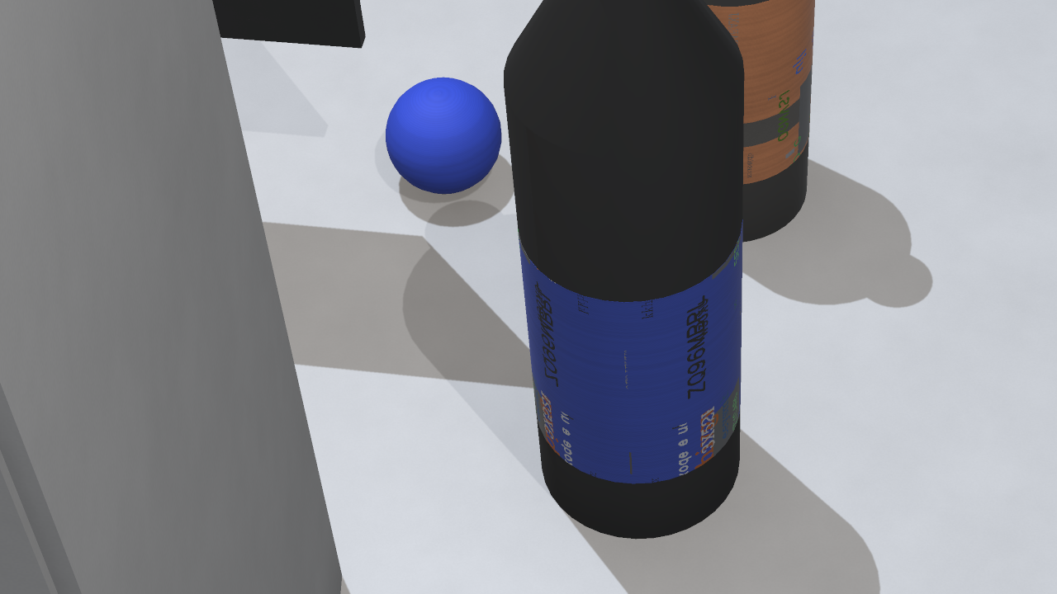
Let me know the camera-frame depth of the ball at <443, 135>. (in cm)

105.4 cm

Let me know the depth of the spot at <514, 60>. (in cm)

80.1 cm

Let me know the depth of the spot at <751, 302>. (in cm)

103.6 cm

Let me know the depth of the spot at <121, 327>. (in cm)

57.2 cm

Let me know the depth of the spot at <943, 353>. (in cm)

100.8 cm

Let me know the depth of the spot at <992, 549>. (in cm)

93.6 cm

